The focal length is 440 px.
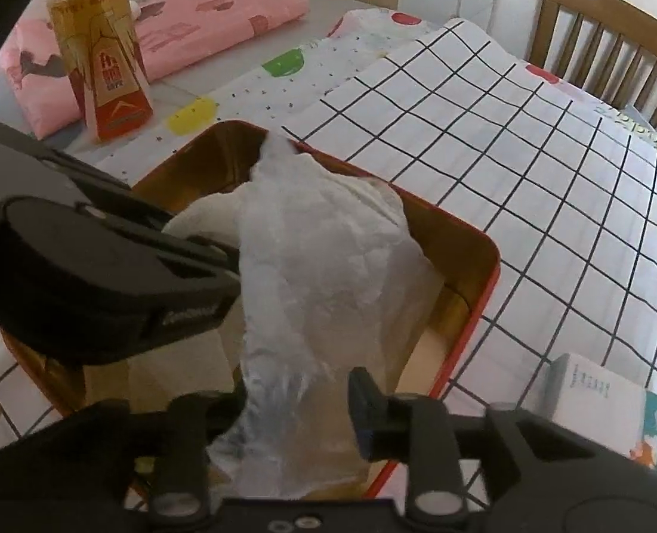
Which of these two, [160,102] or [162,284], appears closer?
[162,284]

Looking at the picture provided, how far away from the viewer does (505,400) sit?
22.4 cm

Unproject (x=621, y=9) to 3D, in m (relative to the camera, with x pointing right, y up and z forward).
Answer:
(0.650, 0.564, 0.694)

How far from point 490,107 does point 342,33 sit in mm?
193

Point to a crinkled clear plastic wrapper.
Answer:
(319,254)

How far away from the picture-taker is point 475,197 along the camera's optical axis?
12.44 inches

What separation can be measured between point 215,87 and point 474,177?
25.2 centimetres

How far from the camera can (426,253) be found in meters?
0.240

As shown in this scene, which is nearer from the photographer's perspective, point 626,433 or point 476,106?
point 626,433

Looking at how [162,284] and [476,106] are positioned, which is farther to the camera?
[476,106]

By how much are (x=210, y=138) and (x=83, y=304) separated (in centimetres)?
19.7

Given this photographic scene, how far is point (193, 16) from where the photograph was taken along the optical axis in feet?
1.561

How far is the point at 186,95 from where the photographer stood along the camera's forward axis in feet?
1.267

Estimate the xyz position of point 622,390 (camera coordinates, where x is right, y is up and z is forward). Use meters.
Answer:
(0.167, -0.069, 0.204)

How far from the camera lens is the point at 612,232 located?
0.303 m

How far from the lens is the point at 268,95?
15.18 inches

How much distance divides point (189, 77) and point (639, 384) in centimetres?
46.8

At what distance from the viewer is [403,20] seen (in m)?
0.508

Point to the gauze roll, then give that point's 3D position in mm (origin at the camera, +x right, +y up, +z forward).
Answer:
(200,223), at (-50, 17, 170)
